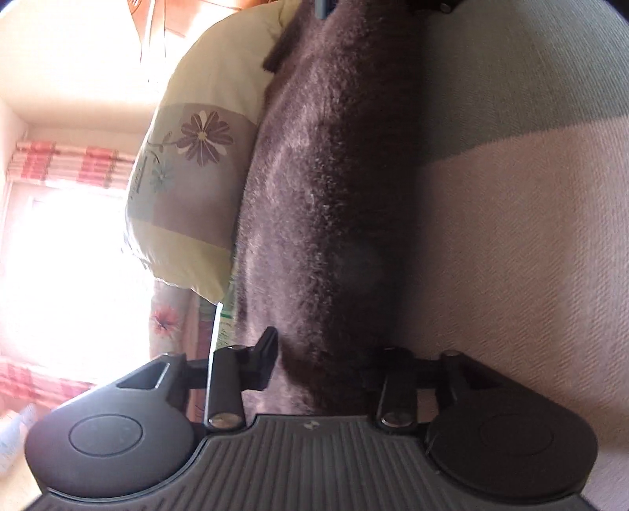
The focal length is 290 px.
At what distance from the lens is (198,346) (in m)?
0.733

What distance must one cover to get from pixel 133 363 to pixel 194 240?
247.3cm

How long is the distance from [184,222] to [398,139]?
0.455 metres

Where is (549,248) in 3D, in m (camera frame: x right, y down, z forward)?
(0.073, -0.005, 0.067)

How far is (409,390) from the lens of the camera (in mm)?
77

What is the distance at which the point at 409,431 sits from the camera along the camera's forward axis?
0.197 feet

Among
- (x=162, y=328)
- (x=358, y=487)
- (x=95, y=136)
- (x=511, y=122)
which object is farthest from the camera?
(x=95, y=136)

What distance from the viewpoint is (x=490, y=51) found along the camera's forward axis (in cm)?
8.1

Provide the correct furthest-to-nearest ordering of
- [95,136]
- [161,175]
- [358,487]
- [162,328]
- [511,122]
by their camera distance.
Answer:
[95,136] > [162,328] > [161,175] > [511,122] > [358,487]

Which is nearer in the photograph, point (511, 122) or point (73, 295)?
point (511, 122)

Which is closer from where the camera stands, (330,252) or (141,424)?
(141,424)

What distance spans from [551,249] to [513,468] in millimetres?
63

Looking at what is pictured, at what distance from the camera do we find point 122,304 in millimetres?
2225

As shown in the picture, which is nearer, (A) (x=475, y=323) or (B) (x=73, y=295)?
(A) (x=475, y=323)

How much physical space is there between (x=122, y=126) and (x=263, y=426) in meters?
2.795

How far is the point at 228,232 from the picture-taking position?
51.0 cm

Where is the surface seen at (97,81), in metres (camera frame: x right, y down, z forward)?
(-1.449, -1.241, 1.275)

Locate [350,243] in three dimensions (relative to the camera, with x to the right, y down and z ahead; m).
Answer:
(0.016, -0.009, 0.118)

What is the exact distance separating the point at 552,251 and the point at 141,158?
0.668 m

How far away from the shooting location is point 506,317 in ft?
0.261

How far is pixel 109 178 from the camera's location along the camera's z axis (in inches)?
75.89

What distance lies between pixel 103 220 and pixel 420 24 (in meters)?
2.790

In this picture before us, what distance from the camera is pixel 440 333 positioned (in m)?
0.107
